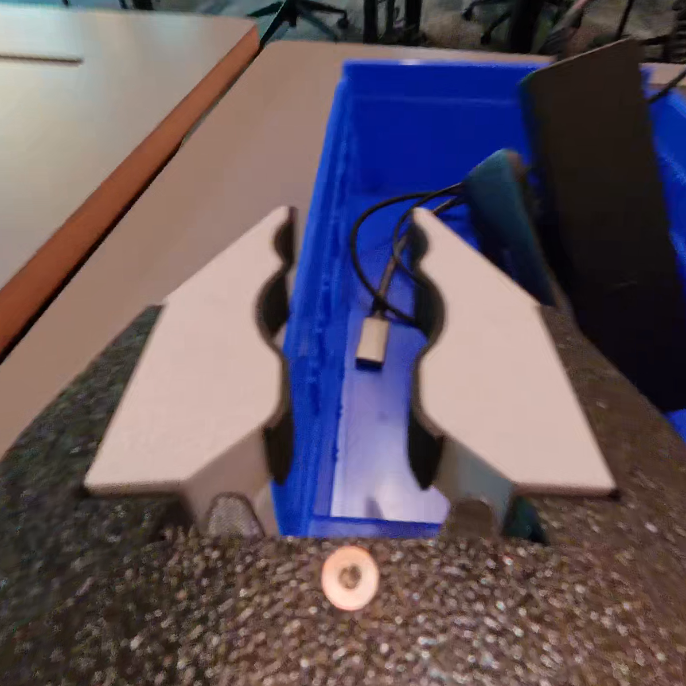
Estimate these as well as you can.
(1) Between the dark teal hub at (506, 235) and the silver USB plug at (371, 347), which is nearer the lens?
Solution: That's the dark teal hub.
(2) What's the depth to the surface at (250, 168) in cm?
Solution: Roughly 39.2 cm from the viewpoint.
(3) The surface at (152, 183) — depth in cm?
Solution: It's roughly 38.1 cm from the lens.
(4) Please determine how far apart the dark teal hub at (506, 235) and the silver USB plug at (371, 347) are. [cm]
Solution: It comes to 9.8 cm.
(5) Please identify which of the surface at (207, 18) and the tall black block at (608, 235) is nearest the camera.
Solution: The tall black block at (608, 235) is the nearer one.
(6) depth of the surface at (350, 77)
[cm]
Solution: The surface at (350, 77) sits about 29.7 cm away.
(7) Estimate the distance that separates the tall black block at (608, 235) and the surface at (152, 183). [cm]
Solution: That's roughly 34.9 cm.
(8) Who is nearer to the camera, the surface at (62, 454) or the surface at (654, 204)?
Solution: The surface at (62, 454).
